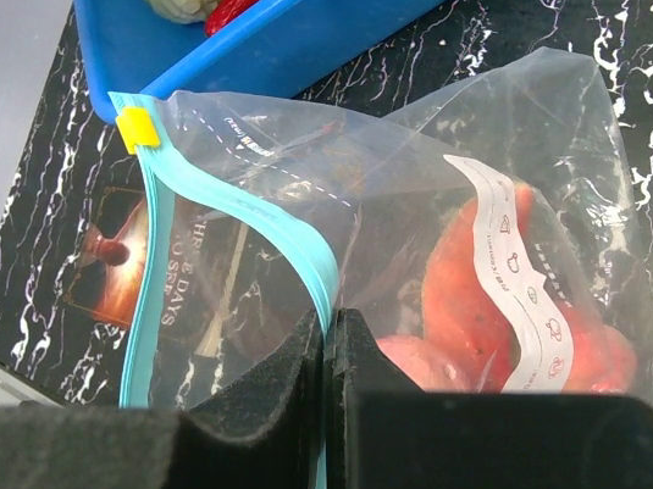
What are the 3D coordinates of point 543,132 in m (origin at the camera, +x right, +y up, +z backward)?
(0.144, 0.074, -0.344)

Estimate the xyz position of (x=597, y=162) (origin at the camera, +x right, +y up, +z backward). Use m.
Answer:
(0.179, 0.054, -0.339)

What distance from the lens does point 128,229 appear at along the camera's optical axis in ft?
1.858

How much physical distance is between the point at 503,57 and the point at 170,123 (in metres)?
0.320

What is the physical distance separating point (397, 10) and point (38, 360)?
530 mm

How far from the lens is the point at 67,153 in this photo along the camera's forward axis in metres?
0.660

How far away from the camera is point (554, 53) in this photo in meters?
0.380

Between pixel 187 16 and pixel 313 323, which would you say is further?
pixel 187 16

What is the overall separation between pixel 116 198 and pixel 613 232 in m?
0.491

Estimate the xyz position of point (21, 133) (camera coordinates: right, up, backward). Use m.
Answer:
(-0.401, 0.146, -0.721)

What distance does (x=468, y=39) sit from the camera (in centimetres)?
42.8

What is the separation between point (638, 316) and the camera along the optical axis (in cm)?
32.4

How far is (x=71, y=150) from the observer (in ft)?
2.156

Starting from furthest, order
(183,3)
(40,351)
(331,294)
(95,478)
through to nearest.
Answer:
1. (40,351)
2. (183,3)
3. (331,294)
4. (95,478)

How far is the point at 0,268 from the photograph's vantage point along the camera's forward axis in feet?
2.237

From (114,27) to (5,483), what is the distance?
1.738ft

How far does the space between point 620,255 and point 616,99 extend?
11.3 cm

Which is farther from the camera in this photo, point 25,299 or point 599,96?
point 25,299

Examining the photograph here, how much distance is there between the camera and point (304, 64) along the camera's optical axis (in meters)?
0.448

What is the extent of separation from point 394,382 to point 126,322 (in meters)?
0.497

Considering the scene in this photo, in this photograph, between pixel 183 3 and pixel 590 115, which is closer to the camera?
pixel 590 115

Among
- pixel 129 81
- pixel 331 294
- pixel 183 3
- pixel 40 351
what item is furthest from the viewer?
pixel 40 351

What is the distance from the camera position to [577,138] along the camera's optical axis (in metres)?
0.338
